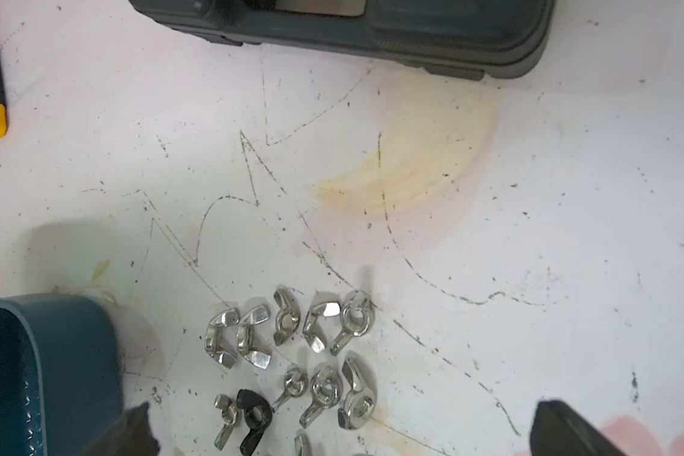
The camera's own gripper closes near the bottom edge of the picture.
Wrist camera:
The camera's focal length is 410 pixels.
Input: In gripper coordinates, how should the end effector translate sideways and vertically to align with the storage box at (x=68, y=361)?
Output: 20.3 centimetres left, 14.9 centimetres down
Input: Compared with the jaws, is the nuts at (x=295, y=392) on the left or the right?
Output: left
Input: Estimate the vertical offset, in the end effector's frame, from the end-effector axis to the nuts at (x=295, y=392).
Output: 13.5 centimetres down
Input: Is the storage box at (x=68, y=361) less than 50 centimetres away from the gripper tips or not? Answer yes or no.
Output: yes
